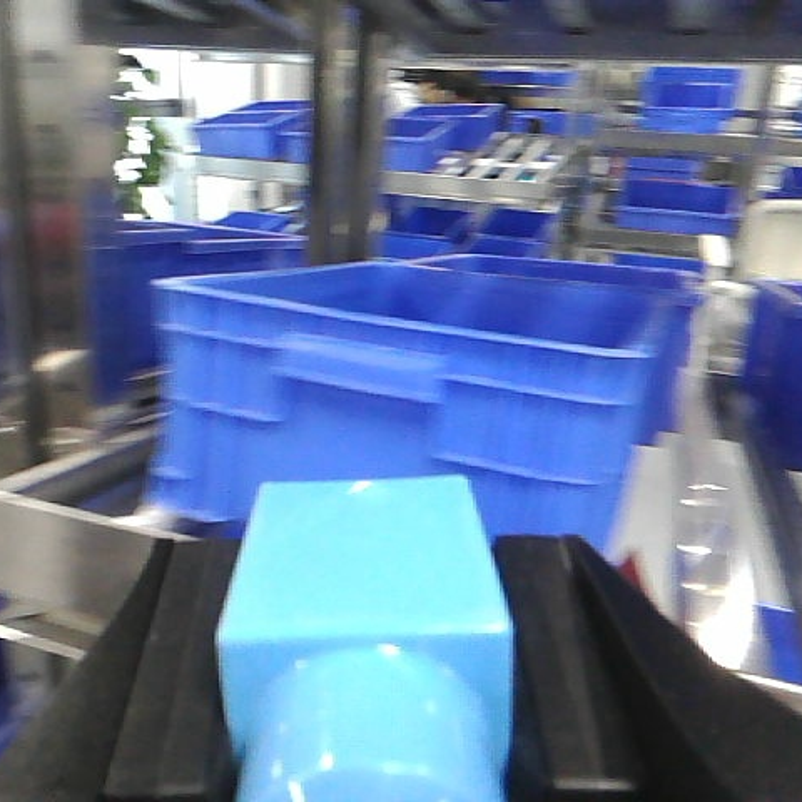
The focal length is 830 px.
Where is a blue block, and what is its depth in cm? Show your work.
Pixel: (366, 634)
Edge pixels: (218, 639), (512, 639)
Size in the image = 512 - 218 = 294 px
True size: about 3.2 cm
Distance from the camera = focal length * true size / size in the image = 830 * 3.2 / 294 = 9.0 cm
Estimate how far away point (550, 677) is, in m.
0.092
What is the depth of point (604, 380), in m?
0.483
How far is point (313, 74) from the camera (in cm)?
97.1
